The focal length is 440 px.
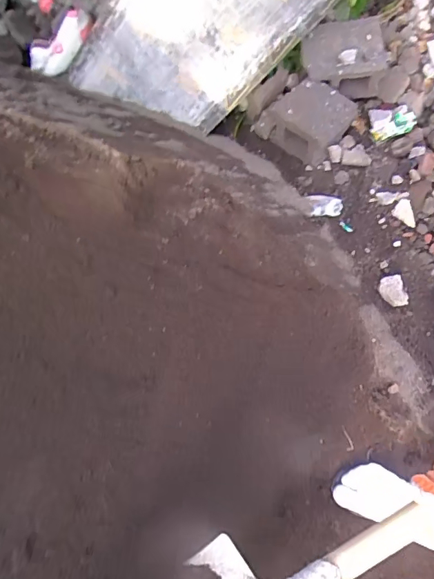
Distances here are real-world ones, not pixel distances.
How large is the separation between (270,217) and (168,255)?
287 millimetres

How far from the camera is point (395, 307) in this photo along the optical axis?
1.151m

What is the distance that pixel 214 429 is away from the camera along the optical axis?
3.112 feet

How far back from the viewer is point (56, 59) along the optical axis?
4.293 ft

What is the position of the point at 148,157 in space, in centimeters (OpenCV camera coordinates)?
(-14.9, -28.3, 95.3)

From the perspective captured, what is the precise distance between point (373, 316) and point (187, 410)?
52.2cm

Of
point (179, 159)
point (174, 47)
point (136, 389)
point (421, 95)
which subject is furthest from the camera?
point (421, 95)

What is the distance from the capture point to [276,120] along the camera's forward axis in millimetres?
1273

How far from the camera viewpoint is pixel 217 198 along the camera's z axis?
1.029 metres

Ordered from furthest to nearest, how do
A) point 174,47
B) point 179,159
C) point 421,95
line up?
point 421,95, point 174,47, point 179,159

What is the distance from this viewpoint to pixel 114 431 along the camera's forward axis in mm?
865

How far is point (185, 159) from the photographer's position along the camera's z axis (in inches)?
40.02

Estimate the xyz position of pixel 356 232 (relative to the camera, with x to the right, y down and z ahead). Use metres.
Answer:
(0.401, -0.164, 1.266)

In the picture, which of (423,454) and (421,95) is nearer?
(423,454)

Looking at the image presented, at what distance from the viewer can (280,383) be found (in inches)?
39.86

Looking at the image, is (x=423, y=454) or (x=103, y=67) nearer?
(x=423, y=454)

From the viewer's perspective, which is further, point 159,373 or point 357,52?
point 357,52

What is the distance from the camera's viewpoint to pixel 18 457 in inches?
30.61

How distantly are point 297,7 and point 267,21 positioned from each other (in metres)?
0.083

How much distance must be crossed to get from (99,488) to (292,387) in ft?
1.506

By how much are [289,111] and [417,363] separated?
30.06 inches

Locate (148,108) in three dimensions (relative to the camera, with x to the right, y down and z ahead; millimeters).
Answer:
(-200, -530, 1293)

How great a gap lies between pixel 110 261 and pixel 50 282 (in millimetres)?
125
